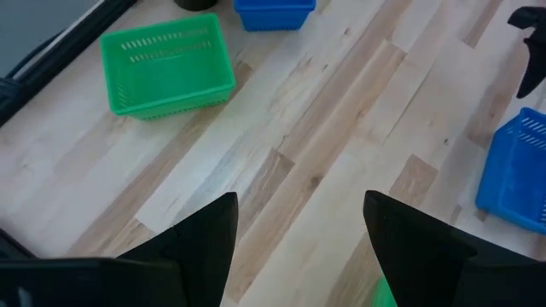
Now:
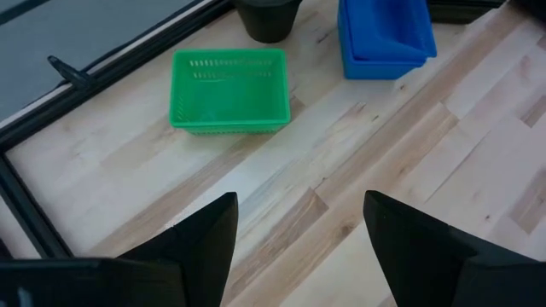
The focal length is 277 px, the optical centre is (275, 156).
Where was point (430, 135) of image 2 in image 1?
[381, 73]
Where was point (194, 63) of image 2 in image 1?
[127, 46]
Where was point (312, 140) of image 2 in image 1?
[266, 101]
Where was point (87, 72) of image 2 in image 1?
[13, 78]
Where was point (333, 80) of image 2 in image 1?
[278, 37]
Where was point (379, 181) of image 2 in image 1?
[339, 127]
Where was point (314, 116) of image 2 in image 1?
[263, 77]
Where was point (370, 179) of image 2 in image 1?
[330, 127]
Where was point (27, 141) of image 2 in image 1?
out of view
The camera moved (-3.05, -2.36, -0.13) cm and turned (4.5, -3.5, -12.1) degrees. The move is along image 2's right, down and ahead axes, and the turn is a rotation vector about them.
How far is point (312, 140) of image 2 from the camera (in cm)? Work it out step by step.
In image 1: (266, 101)
Lens distortion: small
Corrected for the turn = (266, 101) rotated by (-4.5, 3.5, 12.1) degrees = (292, 124)
Disparity in x = 292 − 312 = -20 px
Pixels from centre = 292 − 275 = 17 px
Depth = (focal length × move right − pixels from centre × move ahead) ÷ disparity = (277 × (-3.05) − 17 × (-0.13)) ÷ (-20) = (-844.85 − (-2.21)) ÷ (-20) = -842.64 ÷ (-20) = 42.1 cm
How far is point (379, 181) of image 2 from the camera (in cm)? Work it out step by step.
In image 1: (339, 127)
Lens distortion: small
Corrected for the turn = (339, 127) rotated by (-4.5, 3.5, 12.1) degrees = (359, 164)
Disparity in x = 359 − 379 = -20 px
Pixels from centre = 359 − 275 = 84 px
Depth = (focal length × move right − pixels from centre × move ahead) ÷ disparity = (277 × (-3.05) − 84 × (-0.13)) ÷ (-20) = (-844.85 − (-10.92)) ÷ (-20) = -833.93 ÷ (-20) = 41.7 cm
